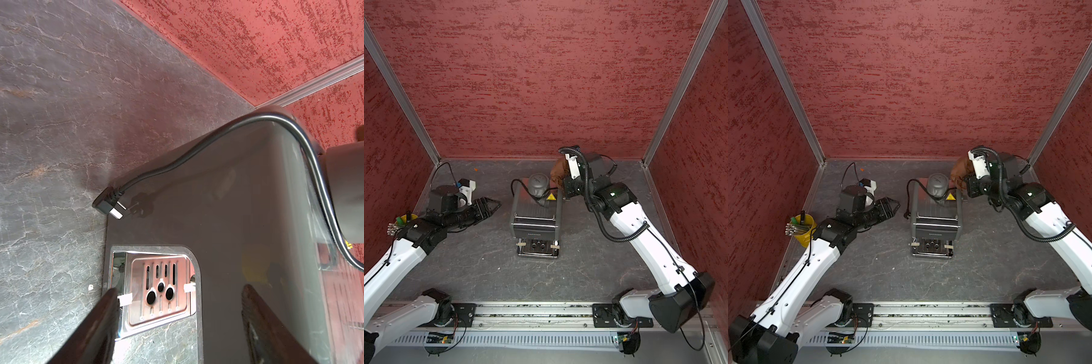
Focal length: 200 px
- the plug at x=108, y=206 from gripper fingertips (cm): 17.8
